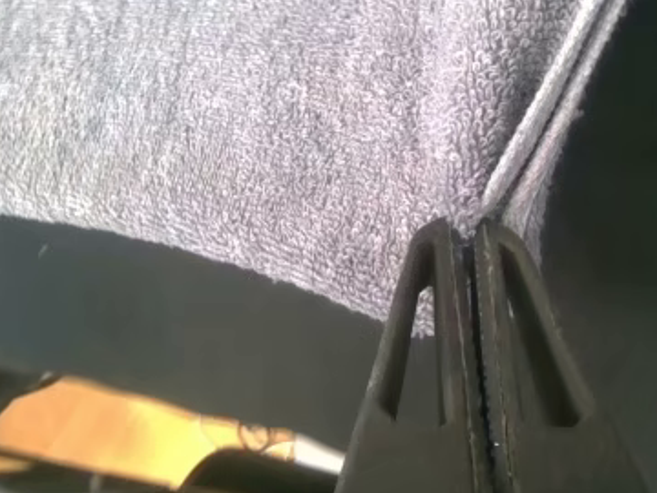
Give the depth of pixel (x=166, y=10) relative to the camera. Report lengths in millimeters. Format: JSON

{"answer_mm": 248}

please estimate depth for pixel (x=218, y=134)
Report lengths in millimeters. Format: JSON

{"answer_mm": 232}

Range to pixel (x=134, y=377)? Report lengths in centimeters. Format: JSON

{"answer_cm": 34.4}

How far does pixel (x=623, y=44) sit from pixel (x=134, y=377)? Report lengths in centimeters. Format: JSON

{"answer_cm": 29.4}

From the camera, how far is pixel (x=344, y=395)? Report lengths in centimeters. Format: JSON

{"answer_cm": 26.5}

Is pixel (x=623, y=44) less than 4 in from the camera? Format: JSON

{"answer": false}

